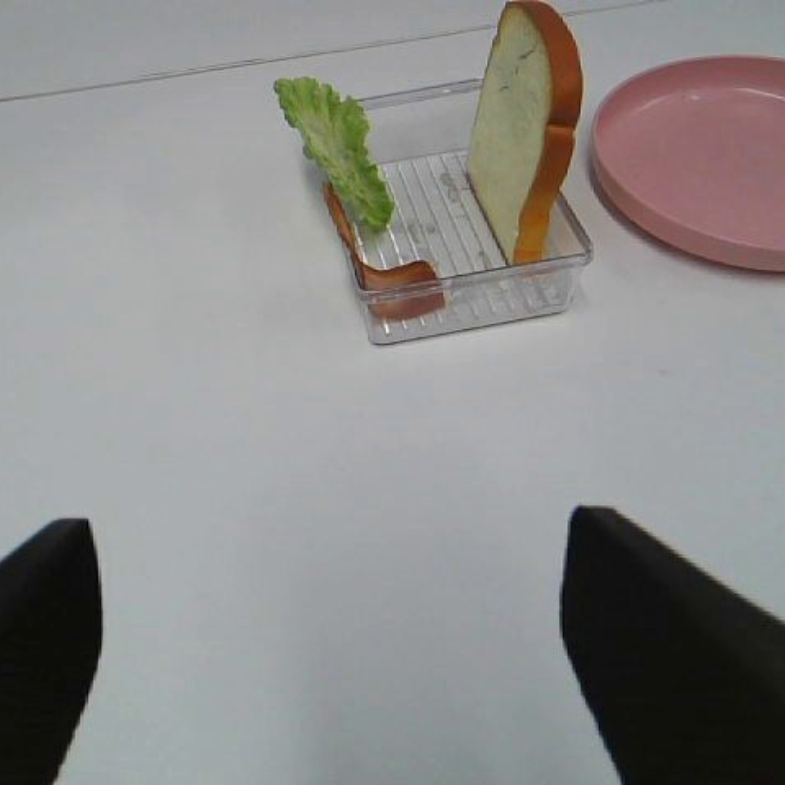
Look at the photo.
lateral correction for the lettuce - Right
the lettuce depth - 53 cm
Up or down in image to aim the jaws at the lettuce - Up
